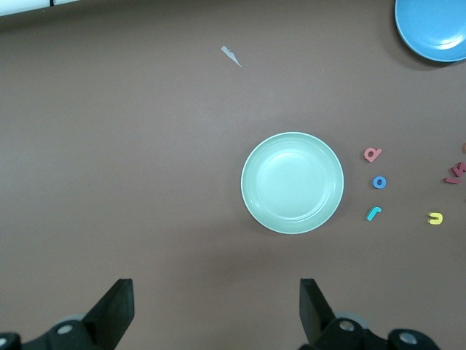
### The green plate @ (291,183): offset from the fingertips, in the hand frame?
[1] left: 12.2cm, up: 1.7cm and forward: 40.1cm [2] right: 12.2cm, up: 1.7cm and forward: 40.1cm
2

